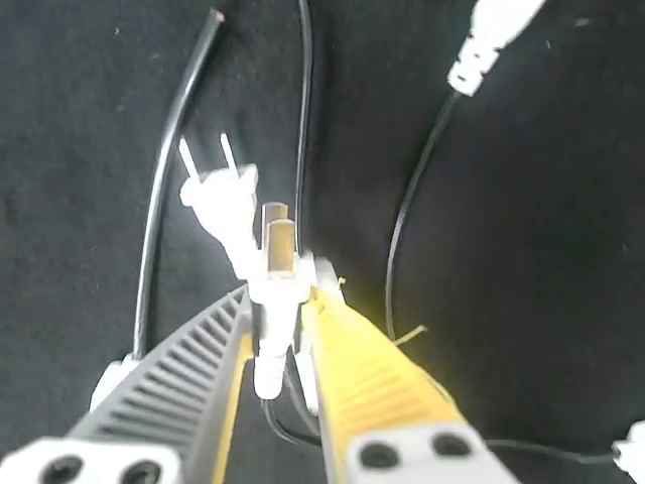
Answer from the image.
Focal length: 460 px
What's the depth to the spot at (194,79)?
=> 13.7 centimetres
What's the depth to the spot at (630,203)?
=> 15.9 centimetres
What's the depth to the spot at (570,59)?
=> 14.0 centimetres
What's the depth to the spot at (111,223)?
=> 15.8 centimetres
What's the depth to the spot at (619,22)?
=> 13.6 centimetres
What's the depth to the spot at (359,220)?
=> 16.0 centimetres
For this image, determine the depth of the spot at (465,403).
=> 19.5 centimetres
